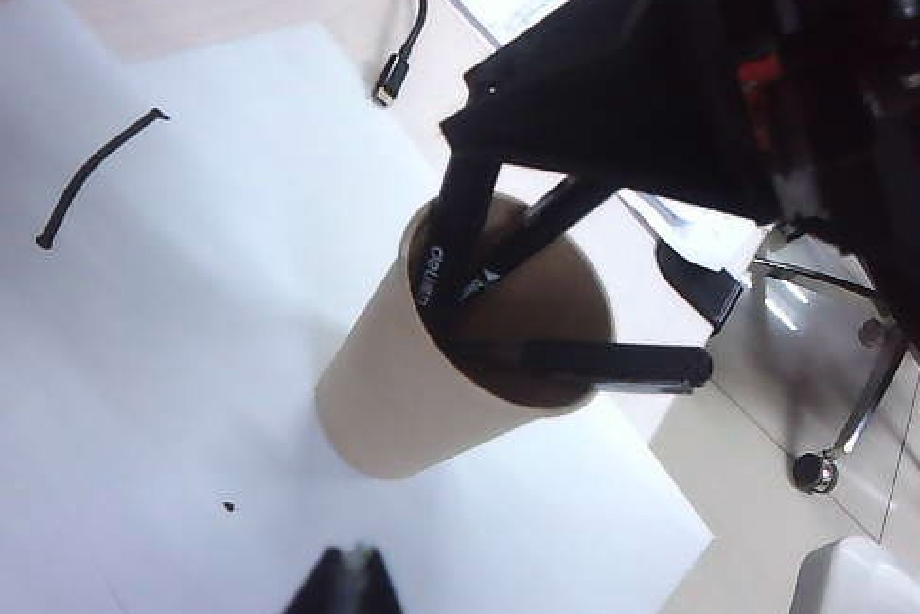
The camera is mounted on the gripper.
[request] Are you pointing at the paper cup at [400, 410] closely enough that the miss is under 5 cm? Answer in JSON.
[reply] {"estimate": false}
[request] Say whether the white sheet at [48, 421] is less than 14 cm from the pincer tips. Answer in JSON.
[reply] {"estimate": false}
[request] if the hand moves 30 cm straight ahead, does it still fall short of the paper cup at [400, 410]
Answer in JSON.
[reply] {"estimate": false}
